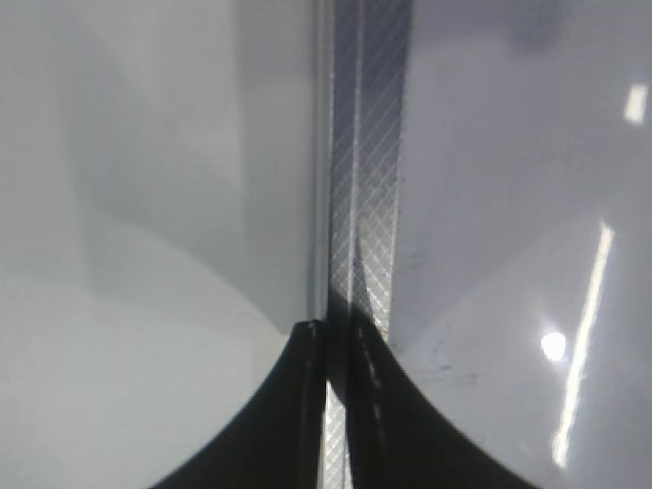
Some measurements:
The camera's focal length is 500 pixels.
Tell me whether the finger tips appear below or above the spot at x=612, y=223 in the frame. below
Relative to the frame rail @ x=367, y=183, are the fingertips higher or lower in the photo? lower
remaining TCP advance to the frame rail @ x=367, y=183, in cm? approx. 0.7 cm
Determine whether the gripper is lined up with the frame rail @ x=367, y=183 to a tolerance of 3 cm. no
